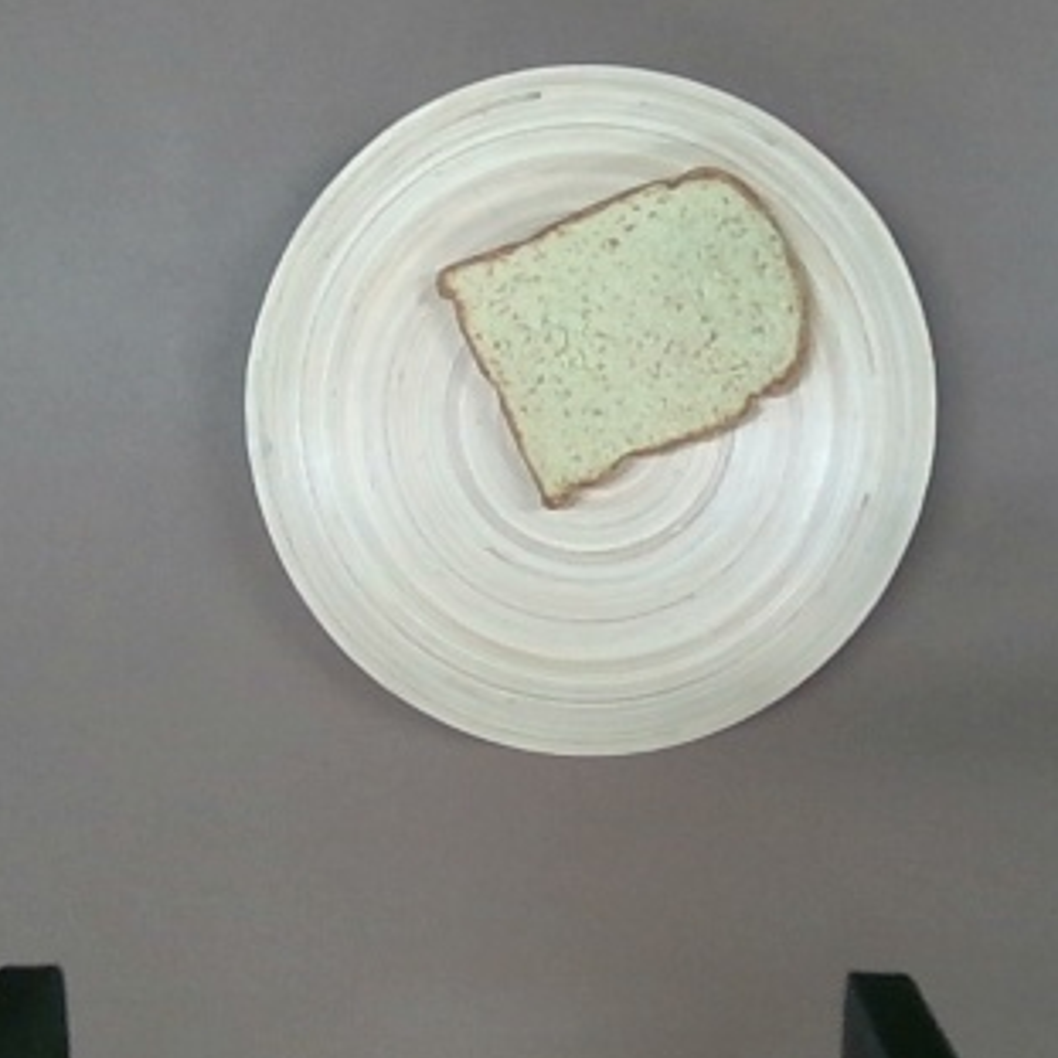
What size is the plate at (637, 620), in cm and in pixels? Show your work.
Physical size ≈ 30.0 cm
Edges: (438, 714), (744, 103)
Apparent size = √((744 − 438)² + (714 − 103)²) = 683 px
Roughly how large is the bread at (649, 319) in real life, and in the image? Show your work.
Physical size ≈ 14.0 cm
Edges: (495, 391), (789, 256)
Apparent size = √((789 − 495)² + (391 − 256)²) = 324 px
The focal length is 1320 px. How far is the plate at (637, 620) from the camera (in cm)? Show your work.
Distance from the camera = focal length × physical size / apparent size = 1320 × 30.0 / 683 = 58.0 cm
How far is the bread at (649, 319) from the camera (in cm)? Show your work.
Distance from the camera = focal length × physical size / apparent size = 1320 × 14.0 / 324 = 57.0 cm
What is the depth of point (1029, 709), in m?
0.626
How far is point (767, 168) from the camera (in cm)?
56.4
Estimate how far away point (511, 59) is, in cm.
60.4
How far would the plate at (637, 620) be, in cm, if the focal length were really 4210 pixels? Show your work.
Distance from the camera = focal length × physical size / apparent size = 4210 × 30.0 / 683 = 184.9 cm
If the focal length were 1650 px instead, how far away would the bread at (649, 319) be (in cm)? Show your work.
Distance from the camera = focal length × physical size / apparent size = 1650 × 14.0 / 324 = 71.3 cm
